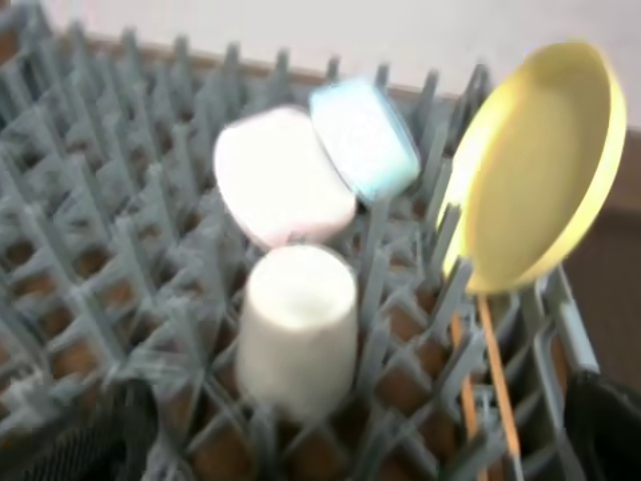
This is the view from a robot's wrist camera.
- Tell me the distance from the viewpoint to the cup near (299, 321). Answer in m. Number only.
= 0.213
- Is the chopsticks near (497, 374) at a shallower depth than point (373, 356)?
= No.
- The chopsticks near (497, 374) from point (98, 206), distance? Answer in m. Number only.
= 0.321
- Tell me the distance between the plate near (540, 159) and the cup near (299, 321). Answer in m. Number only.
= 0.212
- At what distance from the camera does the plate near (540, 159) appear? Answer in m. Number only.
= 0.299
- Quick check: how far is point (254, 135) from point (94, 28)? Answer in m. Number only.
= 0.498
